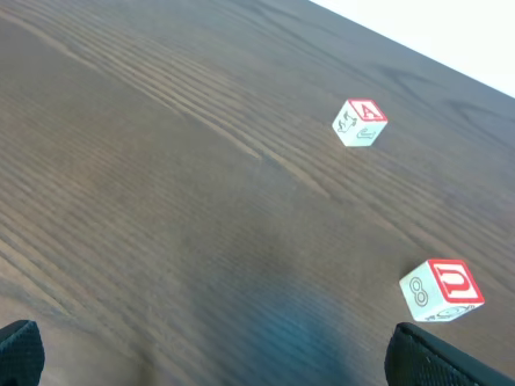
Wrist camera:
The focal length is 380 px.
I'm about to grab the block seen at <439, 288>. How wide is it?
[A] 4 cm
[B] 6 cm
[A] 4 cm
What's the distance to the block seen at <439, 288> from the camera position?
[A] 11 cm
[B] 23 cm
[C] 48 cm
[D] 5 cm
[B] 23 cm
